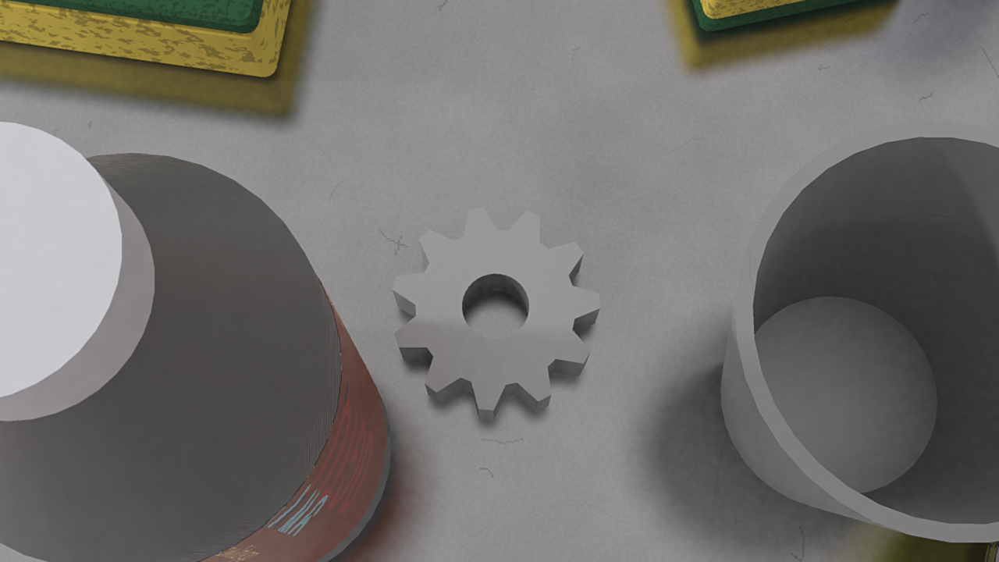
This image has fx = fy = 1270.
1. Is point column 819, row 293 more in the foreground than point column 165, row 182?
no
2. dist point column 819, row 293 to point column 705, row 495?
5.3 centimeters
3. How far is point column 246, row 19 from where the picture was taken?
28.2 centimeters
